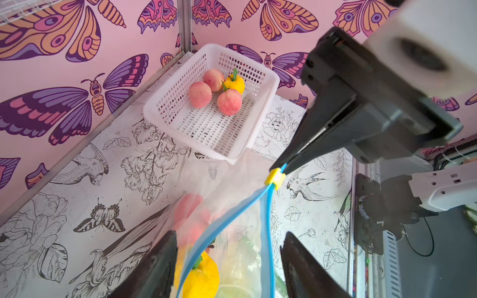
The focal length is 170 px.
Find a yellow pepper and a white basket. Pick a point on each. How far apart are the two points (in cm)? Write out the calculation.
Yellow pepper: pixel (202, 276), depth ≈ 19.1 cm
White basket: pixel (175, 85), depth ≈ 45.4 cm
Difference across the image ≈ 31.6 cm
Depth difference = 45.4 - 19.1 = 26.3 cm
Total distance = √(difference across the image² + depth difference²) = √(31.6² + 26.3²) = 41.1 cm
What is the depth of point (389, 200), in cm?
38.6
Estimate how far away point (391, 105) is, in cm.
11.2
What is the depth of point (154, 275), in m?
0.067
